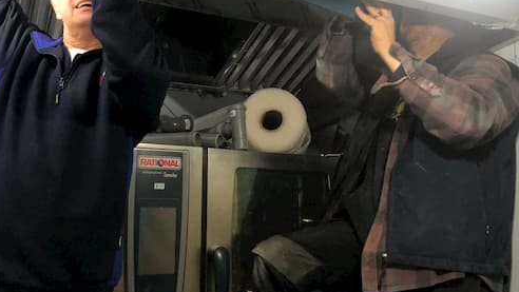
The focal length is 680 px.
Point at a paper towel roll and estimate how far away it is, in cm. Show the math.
Pixel: (275, 122)
Edge pixels: (251, 95), (303, 151)
Size in pixels = √((303 − 251)² + (151 − 95)²) = 76 px
True size ≈ 26.3 cm
Depth = focal length × true size ÷ size in pixels = 680 × 26.3 ÷ 76 = 235.3 cm
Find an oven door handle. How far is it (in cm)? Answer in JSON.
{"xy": [220, 277], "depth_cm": 202.7}
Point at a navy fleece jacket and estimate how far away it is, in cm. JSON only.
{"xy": [46, 143], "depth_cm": 157.7}
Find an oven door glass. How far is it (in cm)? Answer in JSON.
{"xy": [268, 218], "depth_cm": 222.7}
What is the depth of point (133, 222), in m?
2.01
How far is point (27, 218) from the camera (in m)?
1.52
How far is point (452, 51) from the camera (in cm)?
197.3
